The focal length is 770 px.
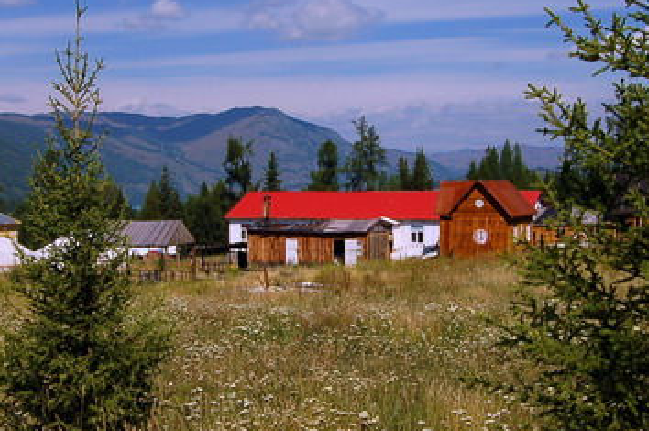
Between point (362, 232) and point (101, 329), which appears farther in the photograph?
point (362, 232)

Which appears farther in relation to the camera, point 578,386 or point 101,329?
point 101,329

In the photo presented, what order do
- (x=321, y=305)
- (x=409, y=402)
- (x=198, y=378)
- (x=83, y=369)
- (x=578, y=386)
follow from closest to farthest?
(x=578, y=386) < (x=83, y=369) < (x=409, y=402) < (x=198, y=378) < (x=321, y=305)

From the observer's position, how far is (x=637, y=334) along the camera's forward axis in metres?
4.70

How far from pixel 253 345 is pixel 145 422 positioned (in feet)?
17.4

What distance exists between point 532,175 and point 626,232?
69cm

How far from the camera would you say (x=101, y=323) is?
7.71 metres

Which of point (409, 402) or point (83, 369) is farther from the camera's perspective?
point (409, 402)

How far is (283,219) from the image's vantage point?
63449mm

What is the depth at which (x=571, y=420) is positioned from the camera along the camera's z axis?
473 centimetres

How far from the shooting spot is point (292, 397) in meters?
9.18

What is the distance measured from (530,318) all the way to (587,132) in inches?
47.6

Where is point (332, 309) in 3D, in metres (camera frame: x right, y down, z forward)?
(0.16, 2.20, 18.23)

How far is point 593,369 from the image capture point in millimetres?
4695

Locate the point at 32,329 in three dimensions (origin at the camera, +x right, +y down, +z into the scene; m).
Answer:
(-2.96, 1.15, 7.55)

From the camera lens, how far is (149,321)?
8033 millimetres

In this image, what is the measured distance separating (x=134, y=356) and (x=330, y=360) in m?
4.49

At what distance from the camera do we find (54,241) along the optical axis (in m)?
8.14

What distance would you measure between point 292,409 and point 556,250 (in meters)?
3.90

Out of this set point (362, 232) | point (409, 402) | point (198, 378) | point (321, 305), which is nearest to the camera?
point (409, 402)

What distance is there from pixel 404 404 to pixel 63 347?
12.5 feet

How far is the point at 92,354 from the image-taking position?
756 cm

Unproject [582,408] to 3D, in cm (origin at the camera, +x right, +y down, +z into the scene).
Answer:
(151, 114, 474)
